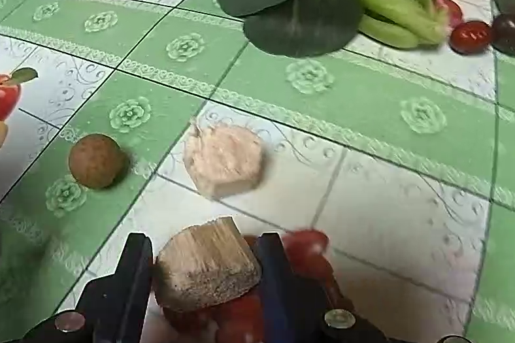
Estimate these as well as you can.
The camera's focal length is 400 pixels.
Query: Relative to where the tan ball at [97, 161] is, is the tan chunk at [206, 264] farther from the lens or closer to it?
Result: closer
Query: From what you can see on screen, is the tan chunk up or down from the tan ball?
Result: down
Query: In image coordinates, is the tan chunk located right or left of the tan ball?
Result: right
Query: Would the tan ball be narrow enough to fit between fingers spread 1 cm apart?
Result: no
